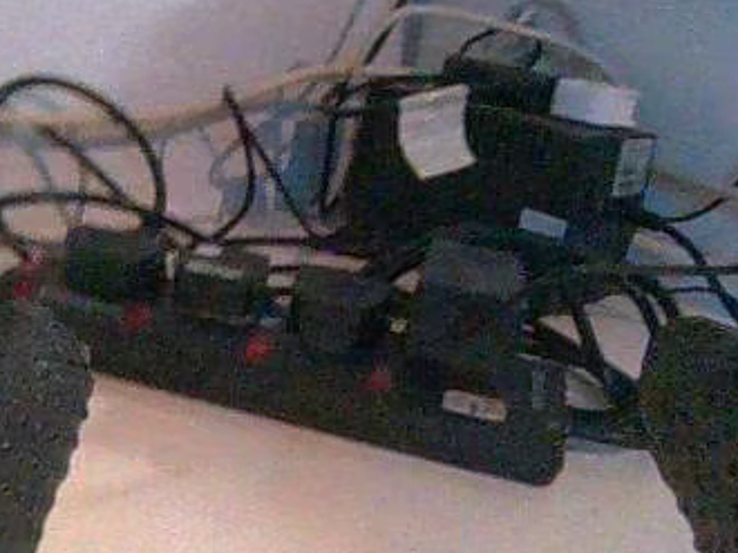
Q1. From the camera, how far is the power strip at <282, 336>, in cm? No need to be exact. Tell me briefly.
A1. Along the camera's viewing axis, the power strip at <282, 336> is 38 cm out.

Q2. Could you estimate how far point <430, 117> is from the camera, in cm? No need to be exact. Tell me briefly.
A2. The depth of point <430, 117> is 51 cm.

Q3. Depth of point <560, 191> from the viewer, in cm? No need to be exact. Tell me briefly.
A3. The camera sees point <560, 191> at a depth of 52 cm.

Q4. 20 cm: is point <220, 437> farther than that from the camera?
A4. Yes.

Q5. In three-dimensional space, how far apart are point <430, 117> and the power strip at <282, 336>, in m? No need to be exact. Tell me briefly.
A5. A straight line from point <430, 117> to the power strip at <282, 336> would be 0.18 m long.

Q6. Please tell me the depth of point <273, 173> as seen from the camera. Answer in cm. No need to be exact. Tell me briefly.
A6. The camera sees point <273, 173> at a depth of 60 cm.

